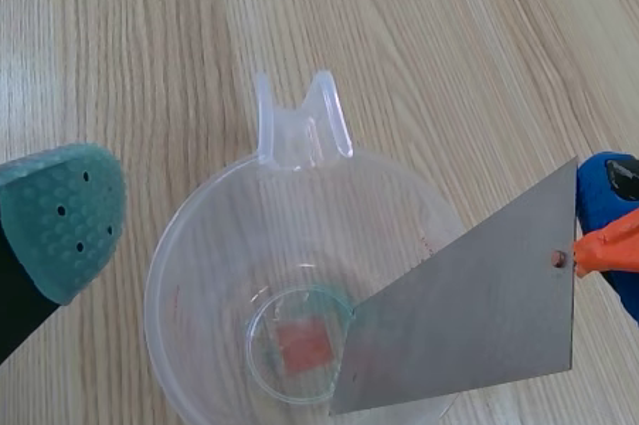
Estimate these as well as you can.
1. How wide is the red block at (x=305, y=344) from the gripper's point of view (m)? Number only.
0.021
